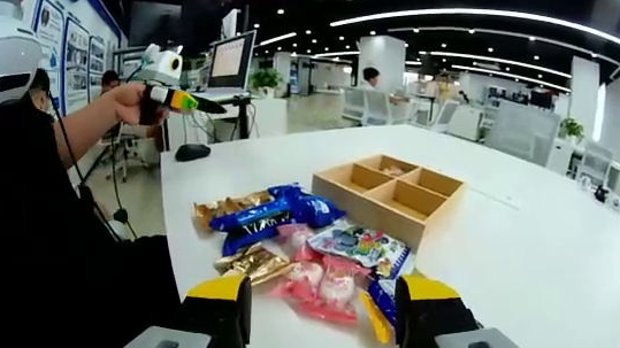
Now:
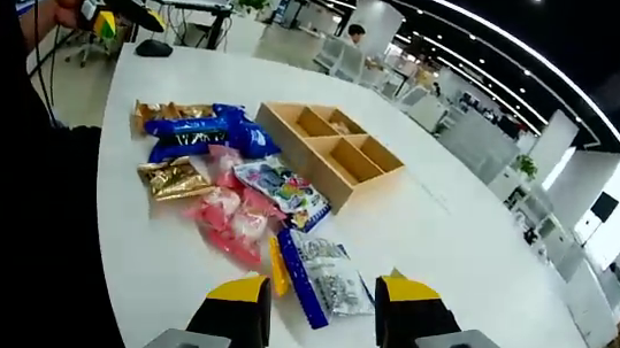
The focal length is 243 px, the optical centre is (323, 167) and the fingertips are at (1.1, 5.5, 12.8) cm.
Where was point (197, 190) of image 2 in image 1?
[278, 270]
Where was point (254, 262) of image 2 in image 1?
[351, 320]
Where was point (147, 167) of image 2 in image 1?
[223, 261]
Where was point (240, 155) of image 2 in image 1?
[310, 228]
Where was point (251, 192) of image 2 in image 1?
[331, 258]
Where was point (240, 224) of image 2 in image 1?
[329, 290]
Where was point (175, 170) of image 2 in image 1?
[252, 258]
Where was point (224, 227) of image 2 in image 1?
[315, 297]
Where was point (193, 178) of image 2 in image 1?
[272, 261]
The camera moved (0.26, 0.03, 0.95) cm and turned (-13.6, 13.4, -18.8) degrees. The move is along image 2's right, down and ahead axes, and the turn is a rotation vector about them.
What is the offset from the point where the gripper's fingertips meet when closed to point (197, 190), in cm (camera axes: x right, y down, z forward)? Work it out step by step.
In image 1: (278, 270)
Lens distortion: too large to triangulate
Estimated depth ≈ 20.8 cm
Right of the camera ≈ -12.0 cm
Down from the camera ≈ 2.1 cm
From the fingertips = (right, down, depth) - fingertips = (-12.0, 2.1, 20.8) - (1.1, 5.5, 12.8) = (-13.1, -3.4, 8.0) cm
Between the fingers? no
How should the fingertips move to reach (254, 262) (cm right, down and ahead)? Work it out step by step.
In image 1: (351, 320)
Lens distortion: too large to triangulate
Estimated depth ≈ 19.1 cm
Right of the camera ≈ -5.9 cm
Down from the camera ≈ 8.1 cm
From the fingertips = (right, down, depth) - fingertips = (-5.9, 8.1, 19.1) - (1.1, 5.5, 12.8) = (-7.0, 2.6, 6.3) cm
Between the fingers? no
